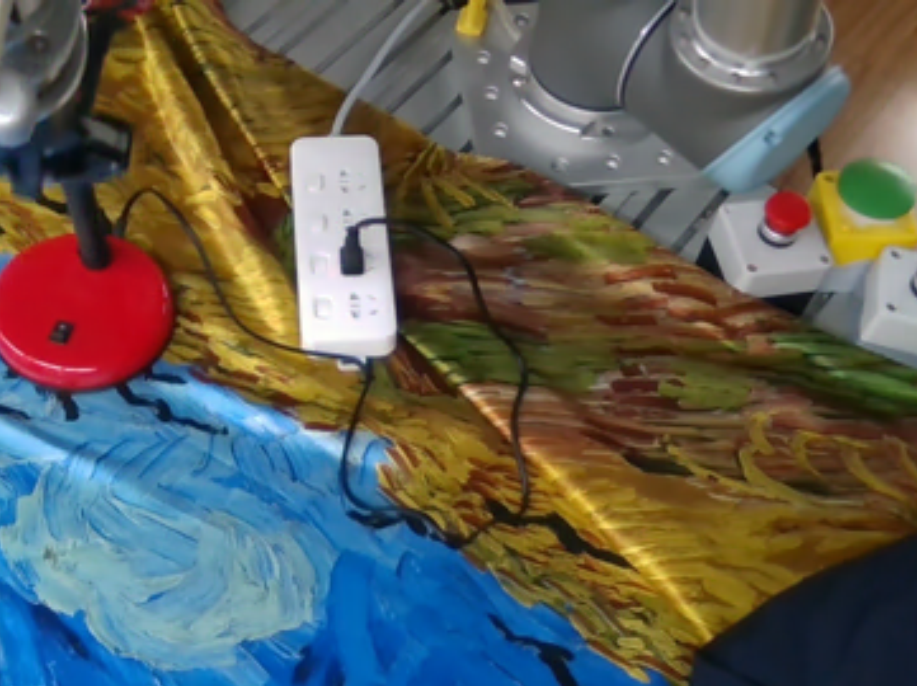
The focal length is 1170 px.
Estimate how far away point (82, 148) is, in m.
0.64
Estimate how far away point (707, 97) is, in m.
0.85
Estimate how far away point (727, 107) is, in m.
0.85
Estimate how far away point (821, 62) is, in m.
0.82
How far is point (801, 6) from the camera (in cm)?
76.3
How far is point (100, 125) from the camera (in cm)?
60.8
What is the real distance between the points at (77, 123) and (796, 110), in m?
0.53
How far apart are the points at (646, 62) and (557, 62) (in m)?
0.09
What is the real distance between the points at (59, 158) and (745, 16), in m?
0.46
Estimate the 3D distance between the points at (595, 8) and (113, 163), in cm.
46.7
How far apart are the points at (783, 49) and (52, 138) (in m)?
0.51
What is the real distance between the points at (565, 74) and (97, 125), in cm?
49.7
